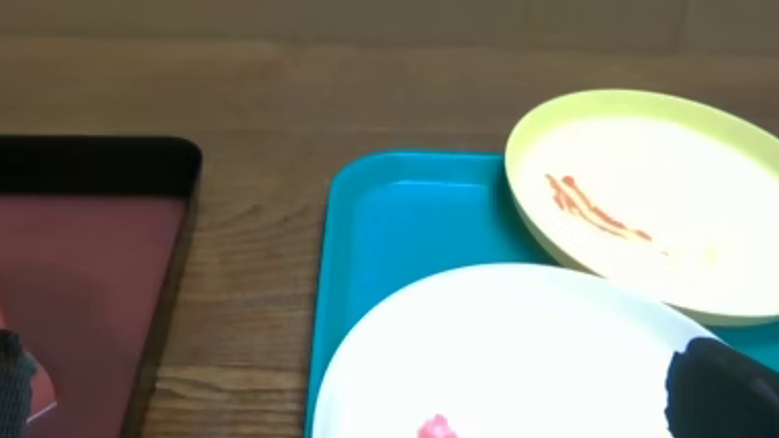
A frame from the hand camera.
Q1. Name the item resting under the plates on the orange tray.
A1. The tray is blue, not orange.

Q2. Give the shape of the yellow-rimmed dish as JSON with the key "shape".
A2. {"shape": "round"}

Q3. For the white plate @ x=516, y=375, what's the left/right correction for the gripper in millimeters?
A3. right by 71 mm

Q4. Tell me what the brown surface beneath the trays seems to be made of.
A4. It seems to be made of wood.

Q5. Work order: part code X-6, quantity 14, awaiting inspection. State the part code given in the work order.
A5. The part code in the work order is X-6.

